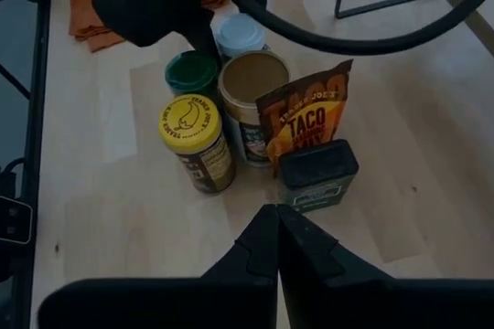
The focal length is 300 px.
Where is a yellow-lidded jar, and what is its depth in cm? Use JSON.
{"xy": [189, 120], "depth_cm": 22.6}
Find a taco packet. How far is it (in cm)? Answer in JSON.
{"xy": [302, 106], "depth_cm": 23.8}
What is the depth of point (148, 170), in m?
0.34
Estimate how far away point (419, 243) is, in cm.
27.7
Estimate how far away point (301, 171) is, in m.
0.23
